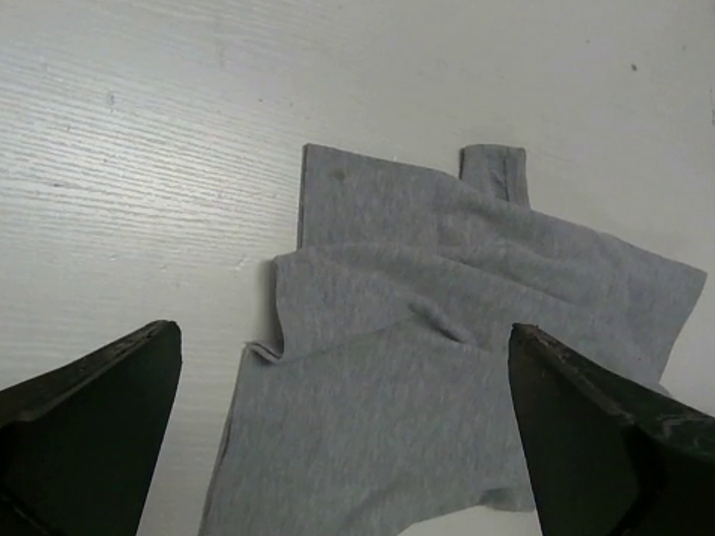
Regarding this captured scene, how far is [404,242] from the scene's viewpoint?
1.233ft

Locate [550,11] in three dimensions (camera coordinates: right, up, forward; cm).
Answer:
(14.6, 19.4, 44.1)

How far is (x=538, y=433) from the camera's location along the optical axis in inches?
4.82

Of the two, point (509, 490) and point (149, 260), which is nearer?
point (149, 260)

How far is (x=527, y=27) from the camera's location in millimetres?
430

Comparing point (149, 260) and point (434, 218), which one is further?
point (434, 218)

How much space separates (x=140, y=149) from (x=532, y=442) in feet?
0.830

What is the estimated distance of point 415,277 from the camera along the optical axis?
1.218 feet

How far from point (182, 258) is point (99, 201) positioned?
4.9 cm

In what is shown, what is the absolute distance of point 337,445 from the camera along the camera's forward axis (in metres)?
0.349

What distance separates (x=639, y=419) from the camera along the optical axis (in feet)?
0.276

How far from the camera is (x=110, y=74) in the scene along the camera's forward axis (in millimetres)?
299

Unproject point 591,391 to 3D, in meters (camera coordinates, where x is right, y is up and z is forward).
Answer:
(0.039, -0.020, 0.097)

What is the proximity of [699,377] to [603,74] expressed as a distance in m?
0.274

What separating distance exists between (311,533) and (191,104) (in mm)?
251

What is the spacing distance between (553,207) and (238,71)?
0.806 feet

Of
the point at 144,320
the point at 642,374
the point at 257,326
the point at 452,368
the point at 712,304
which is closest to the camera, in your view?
the point at 144,320

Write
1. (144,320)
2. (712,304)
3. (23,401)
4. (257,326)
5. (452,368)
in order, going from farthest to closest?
(712,304)
(452,368)
(257,326)
(144,320)
(23,401)

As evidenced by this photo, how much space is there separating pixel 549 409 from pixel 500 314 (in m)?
0.282

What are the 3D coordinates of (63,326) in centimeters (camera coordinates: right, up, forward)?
(-14.3, -2.8, 28.6)

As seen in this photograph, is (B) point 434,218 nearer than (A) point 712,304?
Yes

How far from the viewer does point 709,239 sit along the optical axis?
0.523 meters

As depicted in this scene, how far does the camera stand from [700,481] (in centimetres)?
6.3
